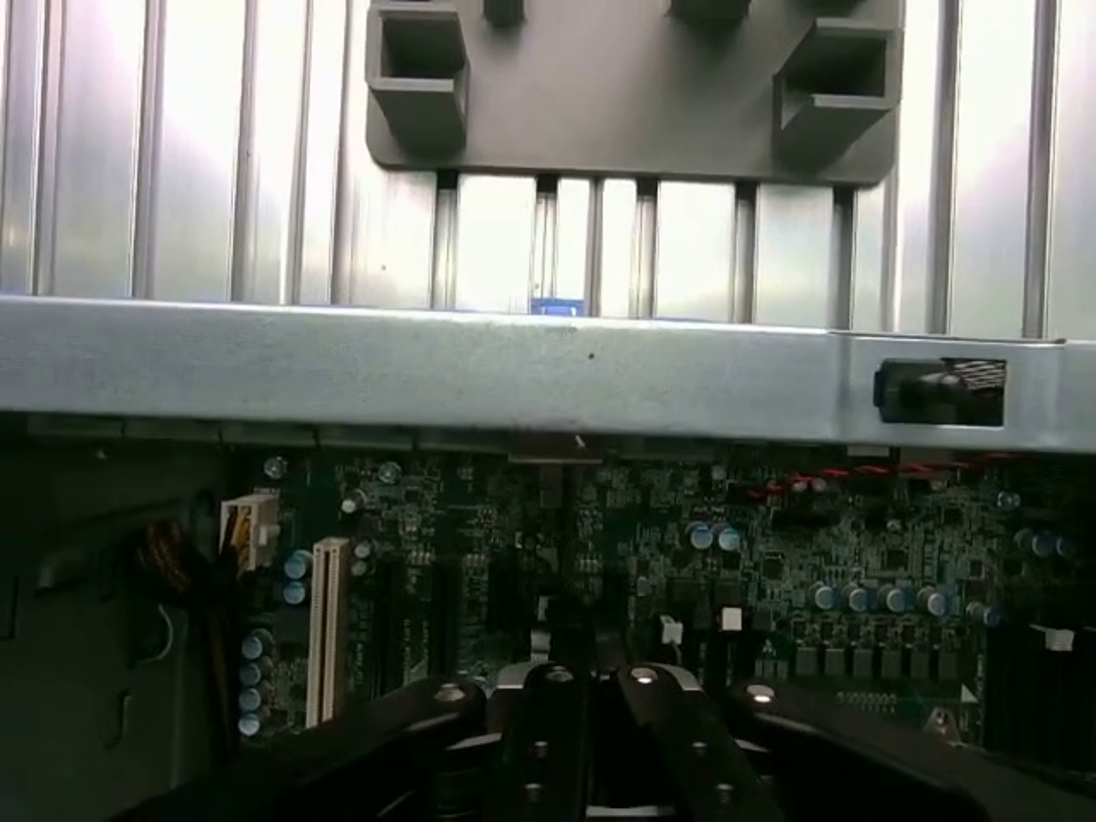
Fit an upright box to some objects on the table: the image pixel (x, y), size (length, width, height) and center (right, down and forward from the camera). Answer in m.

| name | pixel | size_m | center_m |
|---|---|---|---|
| gray plastic fixture | [839, 79] | [0.034, 0.033, 0.043] | [0.103, -0.115, 0.249] |

